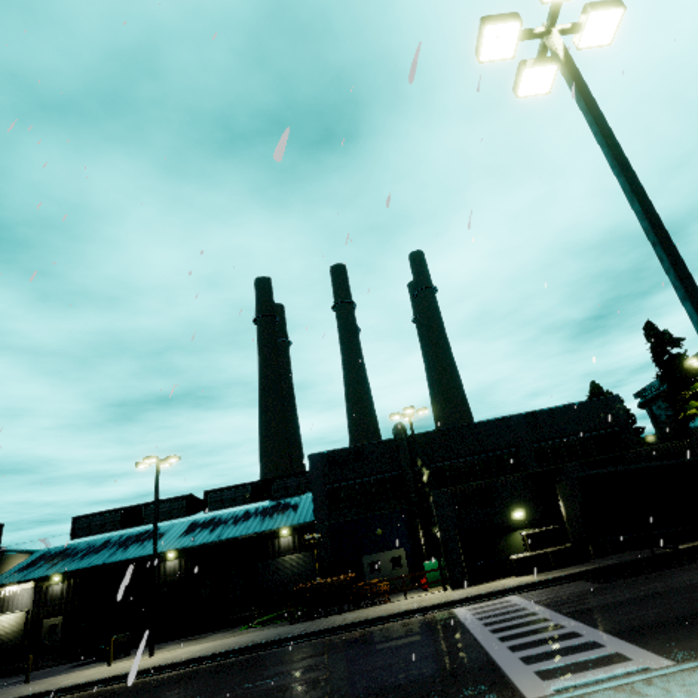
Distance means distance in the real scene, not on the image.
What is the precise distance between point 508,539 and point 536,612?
10.9m

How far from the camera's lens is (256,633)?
27.0 m

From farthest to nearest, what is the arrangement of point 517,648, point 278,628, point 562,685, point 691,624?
point 278,628 > point 517,648 > point 691,624 > point 562,685

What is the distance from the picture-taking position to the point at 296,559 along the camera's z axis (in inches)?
1674

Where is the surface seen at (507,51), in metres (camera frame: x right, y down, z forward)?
(2.74, -5.14, 7.48)

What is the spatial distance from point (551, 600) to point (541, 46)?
18.6 meters

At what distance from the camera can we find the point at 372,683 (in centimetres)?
1259

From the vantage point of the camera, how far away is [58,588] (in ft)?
143

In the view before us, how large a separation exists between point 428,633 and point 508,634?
3952 millimetres

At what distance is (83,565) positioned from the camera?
38.6 m

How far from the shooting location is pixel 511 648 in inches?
502

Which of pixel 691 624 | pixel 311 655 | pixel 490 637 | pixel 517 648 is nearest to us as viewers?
pixel 691 624

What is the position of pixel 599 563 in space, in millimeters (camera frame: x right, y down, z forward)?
(12515, 10460, 23511)

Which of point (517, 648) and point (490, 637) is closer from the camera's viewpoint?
point (517, 648)

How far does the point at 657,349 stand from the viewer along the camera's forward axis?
108ft

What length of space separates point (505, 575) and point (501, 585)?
313 centimetres

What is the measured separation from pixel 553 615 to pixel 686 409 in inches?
999

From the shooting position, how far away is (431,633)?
17307 mm

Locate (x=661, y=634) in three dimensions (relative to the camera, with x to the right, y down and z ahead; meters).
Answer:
(7.10, 6.37, 10.73)

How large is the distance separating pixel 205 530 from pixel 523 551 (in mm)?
25068

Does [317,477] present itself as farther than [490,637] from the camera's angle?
Yes

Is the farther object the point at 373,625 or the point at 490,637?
the point at 373,625

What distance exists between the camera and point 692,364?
3011 centimetres
